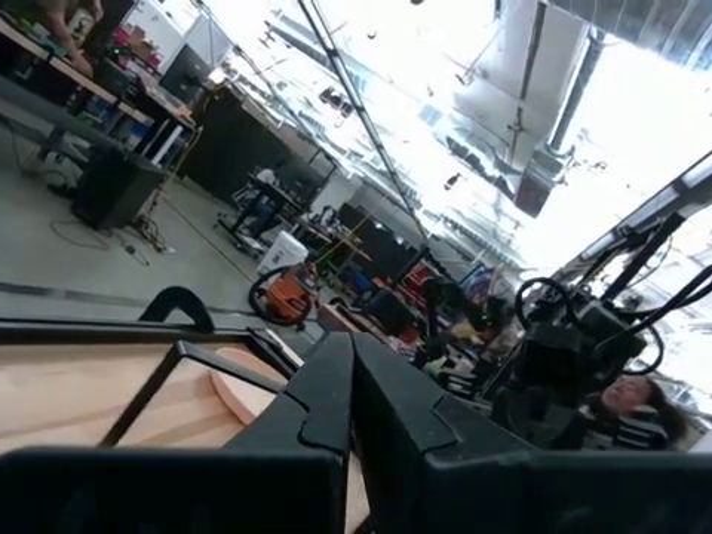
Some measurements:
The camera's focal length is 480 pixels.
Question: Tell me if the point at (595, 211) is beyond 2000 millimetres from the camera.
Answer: yes

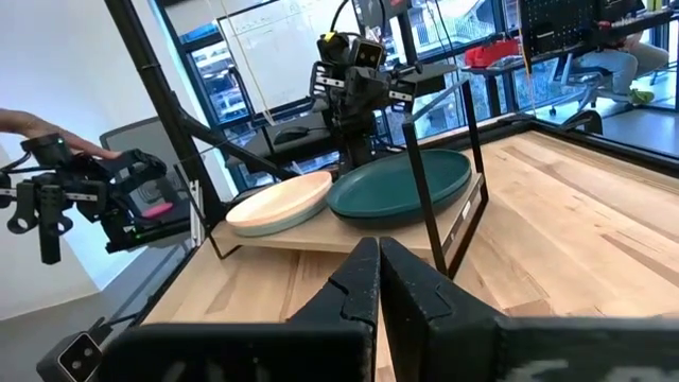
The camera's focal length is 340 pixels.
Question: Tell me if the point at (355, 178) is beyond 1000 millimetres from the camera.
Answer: no

